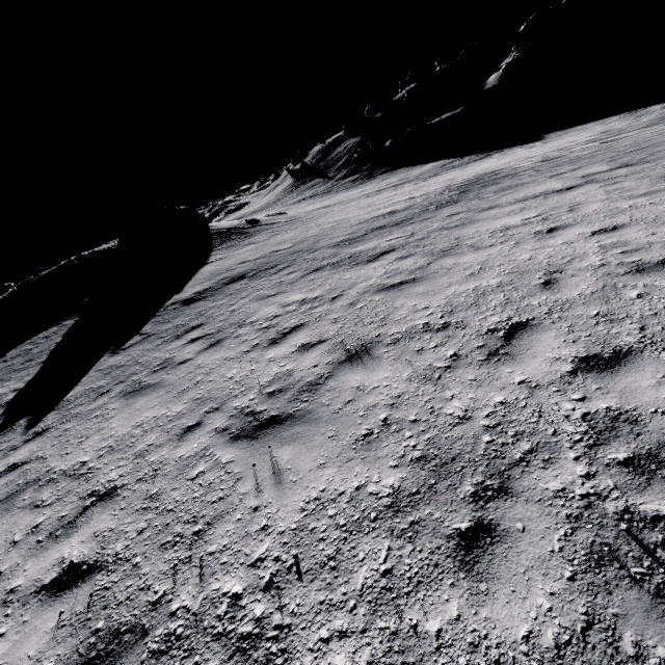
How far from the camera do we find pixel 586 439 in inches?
108

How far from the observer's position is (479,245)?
7602mm

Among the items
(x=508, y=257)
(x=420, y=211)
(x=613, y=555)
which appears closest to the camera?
(x=613, y=555)

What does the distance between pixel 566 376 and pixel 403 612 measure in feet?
8.70

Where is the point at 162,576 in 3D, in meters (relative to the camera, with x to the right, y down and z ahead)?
(-1.55, 2.22, 3.03)

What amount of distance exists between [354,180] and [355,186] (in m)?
5.49

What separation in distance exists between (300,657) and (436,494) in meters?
1.46

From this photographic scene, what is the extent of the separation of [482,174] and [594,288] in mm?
18099

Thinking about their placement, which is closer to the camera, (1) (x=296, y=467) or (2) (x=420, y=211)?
(1) (x=296, y=467)

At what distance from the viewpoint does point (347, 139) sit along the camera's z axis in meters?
69.3

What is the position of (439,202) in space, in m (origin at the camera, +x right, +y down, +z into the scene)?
(4.61, -5.64, 14.38)

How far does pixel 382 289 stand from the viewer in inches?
280

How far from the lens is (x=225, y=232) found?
25.8 metres

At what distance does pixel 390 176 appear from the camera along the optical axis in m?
42.5

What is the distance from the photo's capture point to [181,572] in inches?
118

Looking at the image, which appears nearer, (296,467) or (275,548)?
(275,548)

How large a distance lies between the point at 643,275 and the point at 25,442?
11161 mm

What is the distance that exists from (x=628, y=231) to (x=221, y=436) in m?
7.47

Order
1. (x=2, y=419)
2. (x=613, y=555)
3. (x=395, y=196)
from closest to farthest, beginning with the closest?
1. (x=613, y=555)
2. (x=2, y=419)
3. (x=395, y=196)

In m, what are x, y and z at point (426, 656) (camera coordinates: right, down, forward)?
(0.55, 1.91, 1.96)

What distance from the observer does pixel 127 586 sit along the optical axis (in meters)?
3.07

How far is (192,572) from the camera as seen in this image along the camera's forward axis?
296 centimetres

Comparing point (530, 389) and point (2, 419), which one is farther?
point (2, 419)
